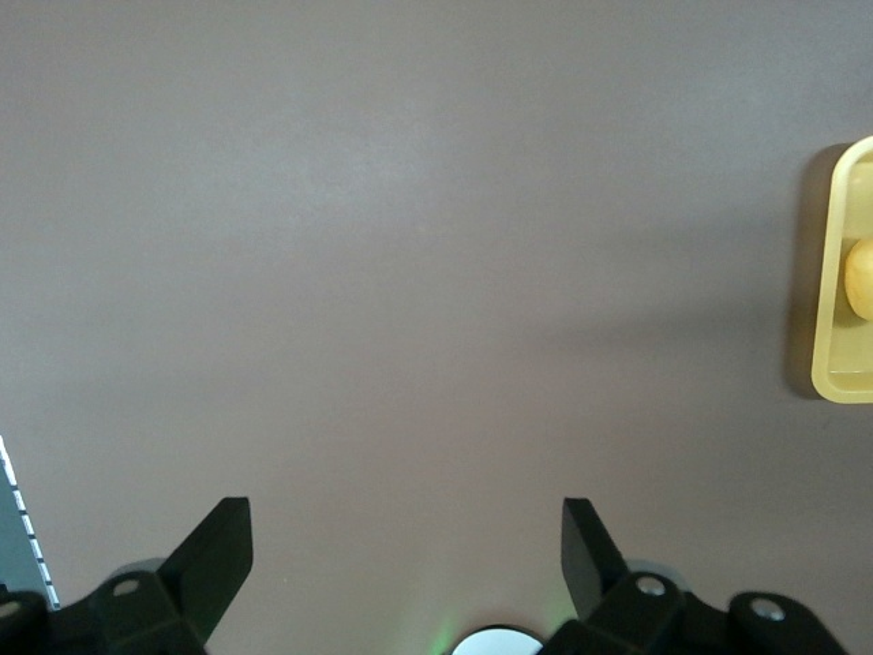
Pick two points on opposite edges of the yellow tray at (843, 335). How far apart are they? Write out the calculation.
Actual size ~ 24.4 cm
Edge pixels: (842, 156), (842, 401)
Size in the image = 401 - 156 = 245 px
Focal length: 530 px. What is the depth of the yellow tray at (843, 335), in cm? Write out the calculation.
Depth = focal length * actual size / size in the image = 530 * 24.4 / 245 = 52.8 cm
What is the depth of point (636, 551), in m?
0.630
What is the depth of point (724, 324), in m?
0.555
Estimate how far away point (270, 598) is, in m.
0.726
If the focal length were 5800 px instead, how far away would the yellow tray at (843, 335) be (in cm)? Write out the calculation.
Depth = focal length * actual size / size in the image = 5800 * 24.4 / 245 = 577.6 cm
